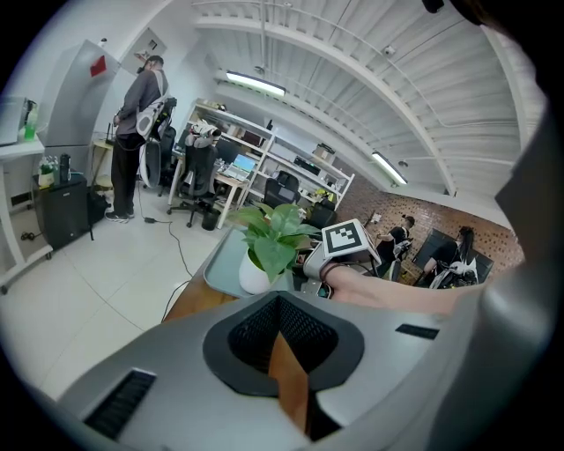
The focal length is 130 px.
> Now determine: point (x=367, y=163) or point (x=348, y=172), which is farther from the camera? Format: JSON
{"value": "point (x=348, y=172)"}
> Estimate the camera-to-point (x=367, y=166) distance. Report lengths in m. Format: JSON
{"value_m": 3.22}
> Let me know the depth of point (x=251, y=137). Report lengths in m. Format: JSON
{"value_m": 3.34}
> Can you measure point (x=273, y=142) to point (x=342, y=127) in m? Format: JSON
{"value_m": 1.67}
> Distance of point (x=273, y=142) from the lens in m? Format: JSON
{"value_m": 2.75}
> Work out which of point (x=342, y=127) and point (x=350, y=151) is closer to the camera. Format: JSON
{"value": "point (x=342, y=127)"}
